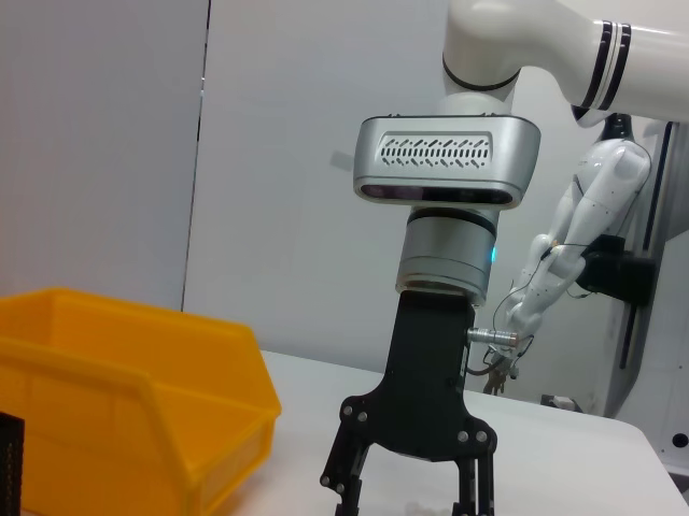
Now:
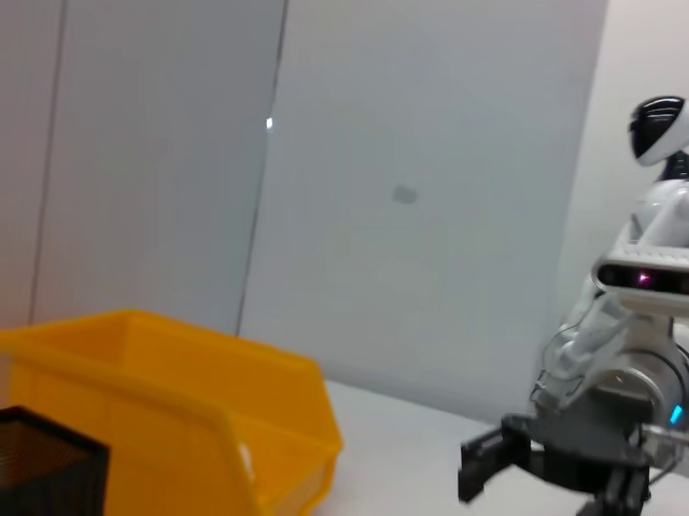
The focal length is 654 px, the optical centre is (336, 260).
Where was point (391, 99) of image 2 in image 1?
[321, 65]
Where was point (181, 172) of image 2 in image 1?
[105, 146]
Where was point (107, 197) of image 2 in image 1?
[23, 173]
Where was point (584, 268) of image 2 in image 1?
[530, 231]
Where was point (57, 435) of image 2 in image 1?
out of view
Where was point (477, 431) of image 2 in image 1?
hidden
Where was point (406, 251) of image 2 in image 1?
[345, 218]
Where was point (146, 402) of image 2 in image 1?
[68, 376]
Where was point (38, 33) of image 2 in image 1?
out of view
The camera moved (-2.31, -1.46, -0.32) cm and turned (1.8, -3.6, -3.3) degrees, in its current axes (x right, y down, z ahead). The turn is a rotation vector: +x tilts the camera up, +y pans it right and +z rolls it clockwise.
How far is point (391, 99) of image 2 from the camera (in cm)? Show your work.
Match in image 1: (321, 65)
Lens distortion: small
Corrected for the turn = (321, 65) rotated by (-1.8, 3.6, 3.3) degrees = (373, 88)
Shift in x = 373 - 391 = -18 px
Pixels from centre = 373 - 336 = 37 px
Depth = (focal length * move right - pixels from centre * move ahead) / shift = (654 * (-2.31) - 37 * (-0.32)) / (-18) = (-1510.74 - (-11.84)) / (-18) = -1498.9 / (-18) = 83.3 cm
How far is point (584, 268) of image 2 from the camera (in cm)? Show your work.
Match in image 1: (530, 231)
Lens distortion: small
Corrected for the turn = (530, 231) rotated by (-1.8, 3.6, 3.3) degrees = (576, 264)
Shift in x = 576 - 584 = -8 px, too small to triangulate
Estimated depth ≈ 243.4 cm
